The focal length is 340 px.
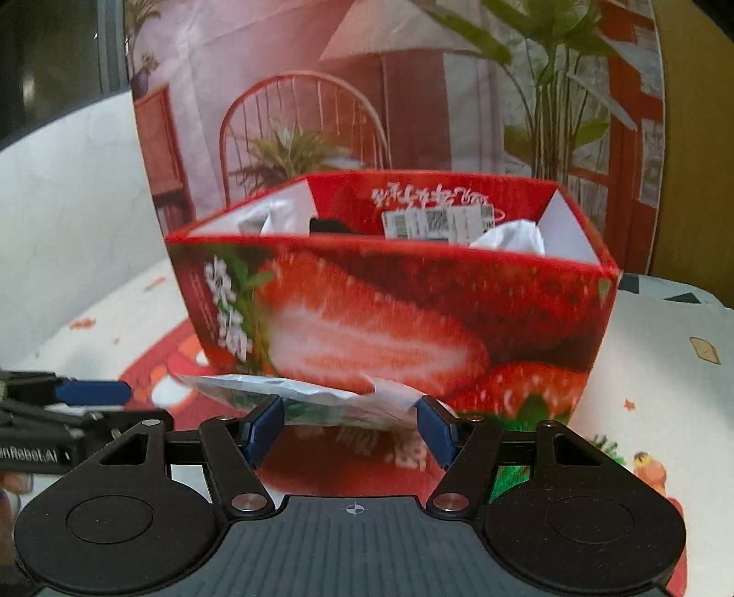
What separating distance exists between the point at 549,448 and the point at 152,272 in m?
0.678

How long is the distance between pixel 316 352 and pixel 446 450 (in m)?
0.145

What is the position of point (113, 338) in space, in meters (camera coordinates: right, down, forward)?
(-0.327, 0.024, 0.386)

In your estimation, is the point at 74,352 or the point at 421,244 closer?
the point at 421,244

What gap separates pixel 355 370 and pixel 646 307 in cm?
38.7

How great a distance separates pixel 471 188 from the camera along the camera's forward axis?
349mm

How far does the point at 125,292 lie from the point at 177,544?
61.5cm

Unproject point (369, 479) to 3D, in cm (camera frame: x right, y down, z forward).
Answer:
(0.9, 9.8, 19.7)

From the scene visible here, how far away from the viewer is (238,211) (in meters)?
0.332

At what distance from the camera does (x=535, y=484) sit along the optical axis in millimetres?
58

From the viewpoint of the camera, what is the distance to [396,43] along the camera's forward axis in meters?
0.463

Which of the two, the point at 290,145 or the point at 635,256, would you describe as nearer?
the point at 635,256

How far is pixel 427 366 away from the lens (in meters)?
0.195

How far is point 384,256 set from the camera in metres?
0.168

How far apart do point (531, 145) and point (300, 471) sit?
1.935ft

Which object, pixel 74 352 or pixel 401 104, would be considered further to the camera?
pixel 401 104

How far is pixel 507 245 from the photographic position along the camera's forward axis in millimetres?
250

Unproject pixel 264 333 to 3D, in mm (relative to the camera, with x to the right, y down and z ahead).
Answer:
(-65, 9, 242)

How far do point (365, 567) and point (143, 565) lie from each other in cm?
3.4

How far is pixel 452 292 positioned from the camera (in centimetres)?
16.3

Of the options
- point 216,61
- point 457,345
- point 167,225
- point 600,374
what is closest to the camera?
point 457,345

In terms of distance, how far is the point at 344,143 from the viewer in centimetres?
61.8

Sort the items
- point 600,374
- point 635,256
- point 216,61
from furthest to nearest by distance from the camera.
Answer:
point 216,61 → point 635,256 → point 600,374
